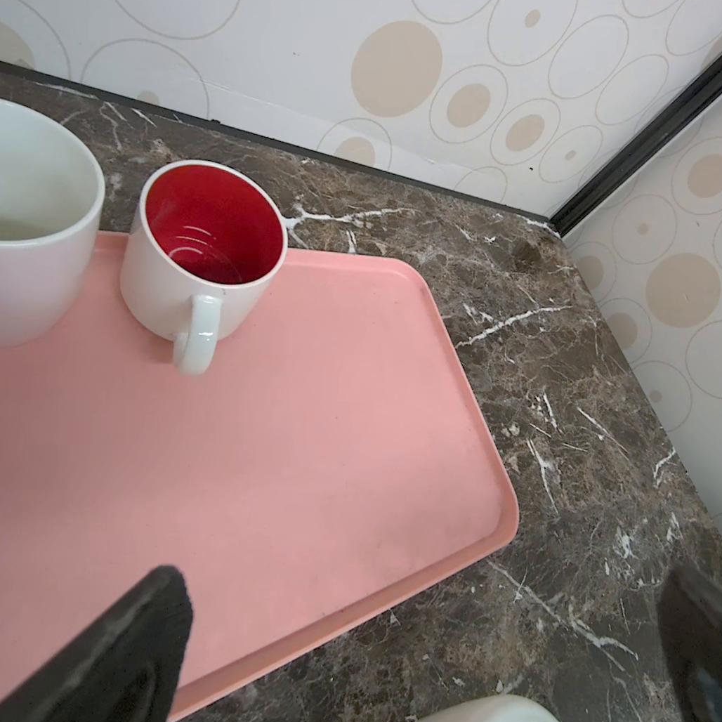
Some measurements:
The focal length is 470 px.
Suppose a check flags an error unless the handle at (195,345) sits left of the gripper from the camera's view. Would the check pass?
yes
If the handle at (195,345) were moved to the opposite side of the gripper, would it then be to the left of the gripper from the camera's view?
no
